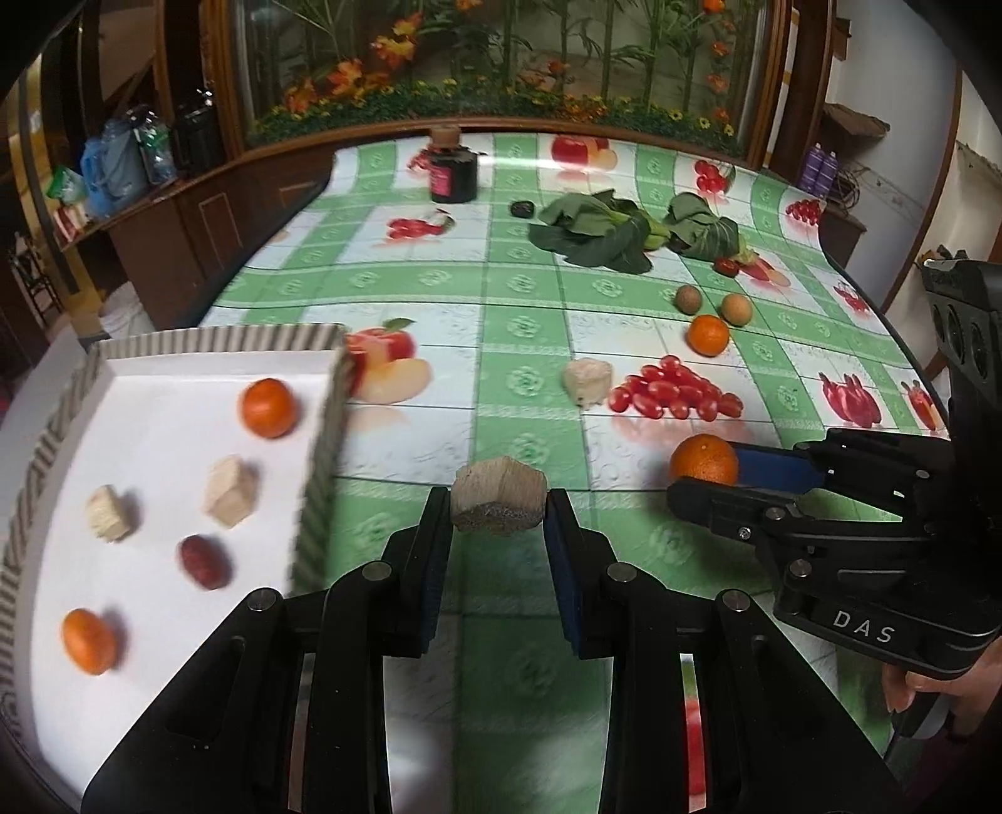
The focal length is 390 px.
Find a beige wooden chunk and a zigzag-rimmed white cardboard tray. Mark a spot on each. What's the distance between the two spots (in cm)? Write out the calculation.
Beige wooden chunk: at (585, 382), depth: about 19.8 cm
Zigzag-rimmed white cardboard tray: at (319, 451), depth: about 15.4 cm
Difference in the image plane: about 12.7 cm
Depth difference = 19.8 - 15.4 = 4.4 cm
Total distance = sqrt(difference in the image plane^2 + depth difference^2) = sqrt(12.7^2 + 4.4^2) = 13.4 cm
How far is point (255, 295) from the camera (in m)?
0.277
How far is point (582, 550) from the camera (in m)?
0.088
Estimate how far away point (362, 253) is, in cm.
31.6
